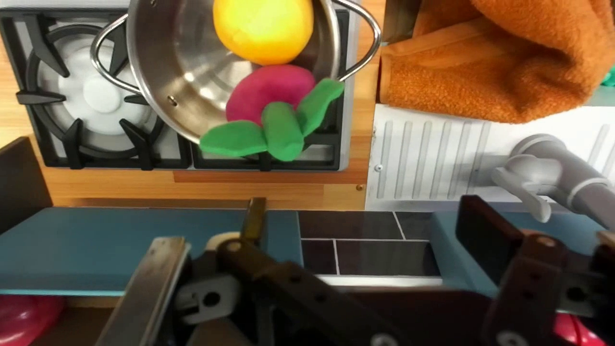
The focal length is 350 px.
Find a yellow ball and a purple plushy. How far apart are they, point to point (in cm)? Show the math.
Yellow ball: at (263, 27), depth ~ 20.4 cm
Purple plushy: at (280, 83), depth ~ 21.7 cm
Gap across the image ~ 3.0 cm
Depth gap = 21.7 - 20.4 = 1.3 cm
Total distance = sqrt(gap across the image**2 + depth gap**2) = sqrt(3.0**2 + 1.3**2) = 3.3 cm
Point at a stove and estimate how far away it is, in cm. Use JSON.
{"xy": [101, 130], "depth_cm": 31.6}
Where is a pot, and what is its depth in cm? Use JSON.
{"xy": [189, 72], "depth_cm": 26.0}
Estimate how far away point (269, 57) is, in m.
0.222
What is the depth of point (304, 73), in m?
0.223
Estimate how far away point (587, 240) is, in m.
0.257
